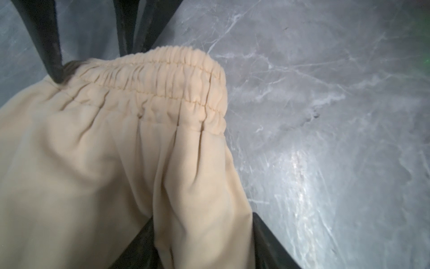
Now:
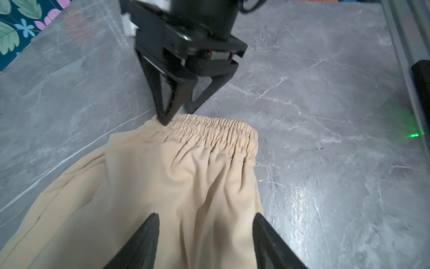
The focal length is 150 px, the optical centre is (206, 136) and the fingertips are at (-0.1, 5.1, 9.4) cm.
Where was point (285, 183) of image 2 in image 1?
[267, 197]
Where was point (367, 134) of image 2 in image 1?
[384, 72]
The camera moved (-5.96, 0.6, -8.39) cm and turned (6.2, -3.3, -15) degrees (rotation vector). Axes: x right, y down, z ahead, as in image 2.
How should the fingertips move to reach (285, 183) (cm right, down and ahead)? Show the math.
Same point in image 1: (267, 197)
Lens distortion: small
Corrected for the turn = (267, 197) rotated by (-6.2, 3.3, 15) degrees = (259, 235)
Shift in y = 235 - 183 = 52 px
Pixels from centre = 235 - 136 = 99 px
Depth = (focal length · move down - pixels from centre · move ahead) / shift = (150 · 0.6 - 99 · (-8.39)) / 52 = (90 - (-830.61)) / 52 = 920.61 / 52 = 17.7 cm
Right of the camera ≈ 9.4 cm
Down from the camera ≈ 5.3 cm
From the fingertips = (right, down, depth) - fingertips = (9.4, 5.3, 17.7) - (-0.1, 5.1, 9.4) = (9.5, 0.2, 8.3) cm
If I closed now, would that point be between the fingertips? no
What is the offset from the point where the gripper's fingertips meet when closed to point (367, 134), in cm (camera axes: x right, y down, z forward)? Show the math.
Same point in image 1: (384, 72)
Lens distortion: small
Corrected for the turn = (384, 72) rotated by (-6.2, 3.3, 15) degrees = (411, 137)
Shift in x = 411 - 367 = 44 px
Pixels from centre = 411 - 206 = 205 px
Depth = (focal length · move right - pixels from centre · move ahead) / shift = (150 · (-5.96) - 205 · (-8.39)) / 44 = (-894 - (-1719.95)) / 44 = 825.95 / 44 = 18.8 cm
Right of the camera = (x - centre x) · depth / focal length = (367 - 206) · 18.8 / 150 = 20.2 cm
Down from the camera = (y - centre y) · depth / focal length = (134 - 136) · 18.8 / 150 = -0.3 cm
From the fingertips = (right, down, depth) - fingertips = (20.2, -0.3, 18.8) - (-0.1, 5.1, 9.4) = (20.3, -5.4, 9.4) cm
If I closed now, would that point be between the fingertips? no
